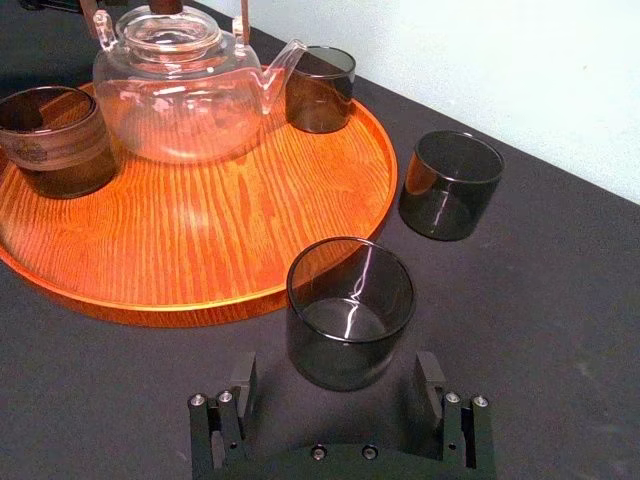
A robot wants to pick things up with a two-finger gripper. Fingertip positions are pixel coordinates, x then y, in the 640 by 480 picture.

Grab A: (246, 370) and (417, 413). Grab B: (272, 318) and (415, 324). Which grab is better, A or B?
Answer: B

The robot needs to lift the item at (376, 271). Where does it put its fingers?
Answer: [[267, 297], [423, 332]]

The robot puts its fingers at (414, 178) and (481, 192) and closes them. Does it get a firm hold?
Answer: No

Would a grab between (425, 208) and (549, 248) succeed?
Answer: No

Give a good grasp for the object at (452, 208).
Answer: [[395, 166], [504, 202]]

